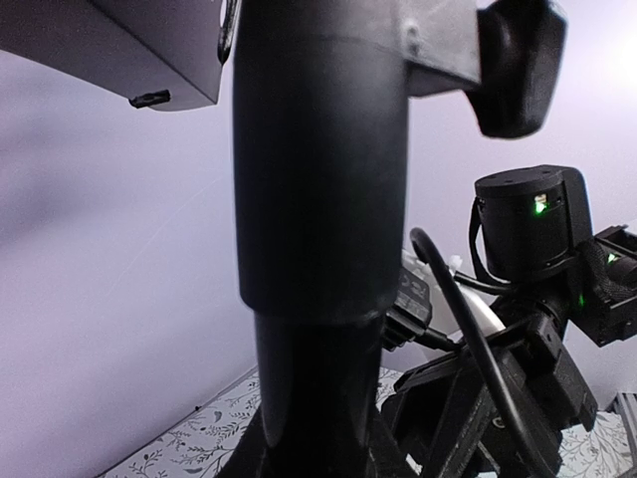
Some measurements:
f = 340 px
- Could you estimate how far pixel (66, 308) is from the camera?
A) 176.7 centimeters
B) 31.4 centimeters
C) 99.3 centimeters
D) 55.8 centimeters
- B)
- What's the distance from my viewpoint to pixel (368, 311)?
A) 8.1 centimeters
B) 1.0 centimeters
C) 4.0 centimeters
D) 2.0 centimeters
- C)
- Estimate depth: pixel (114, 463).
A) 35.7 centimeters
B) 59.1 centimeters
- A)
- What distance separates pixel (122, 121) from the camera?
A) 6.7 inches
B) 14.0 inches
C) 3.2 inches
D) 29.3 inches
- B)
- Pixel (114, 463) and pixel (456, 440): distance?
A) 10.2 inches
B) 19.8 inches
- B)
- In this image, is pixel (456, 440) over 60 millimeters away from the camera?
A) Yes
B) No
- A)
